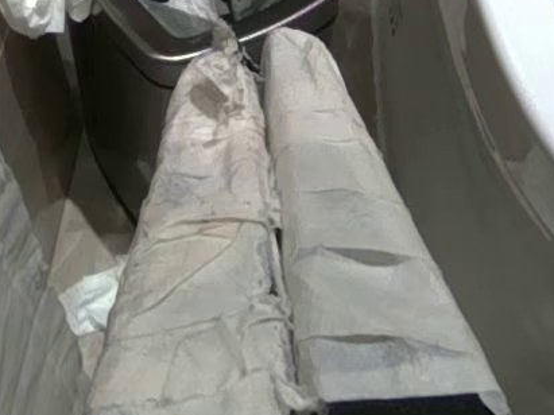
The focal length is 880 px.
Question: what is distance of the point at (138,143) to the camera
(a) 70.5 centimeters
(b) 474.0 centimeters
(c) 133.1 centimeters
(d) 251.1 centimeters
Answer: (a)

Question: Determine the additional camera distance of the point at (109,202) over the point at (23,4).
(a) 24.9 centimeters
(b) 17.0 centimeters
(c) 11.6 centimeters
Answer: (a)

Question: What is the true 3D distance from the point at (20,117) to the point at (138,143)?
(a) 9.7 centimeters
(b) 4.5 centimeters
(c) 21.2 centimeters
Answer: (a)

